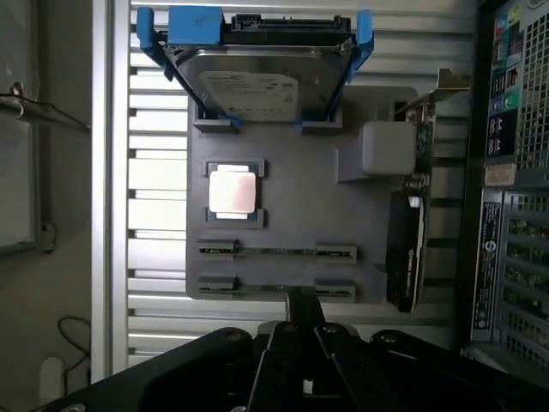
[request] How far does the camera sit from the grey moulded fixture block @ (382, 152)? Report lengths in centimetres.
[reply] About 18.1 centimetres.
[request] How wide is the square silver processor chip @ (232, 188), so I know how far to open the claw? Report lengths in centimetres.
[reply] 4.2 centimetres
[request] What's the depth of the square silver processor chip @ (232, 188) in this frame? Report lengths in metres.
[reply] Depth: 0.309 metres.
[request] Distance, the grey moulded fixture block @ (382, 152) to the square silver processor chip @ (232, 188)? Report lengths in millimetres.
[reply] About 160 millimetres apart.
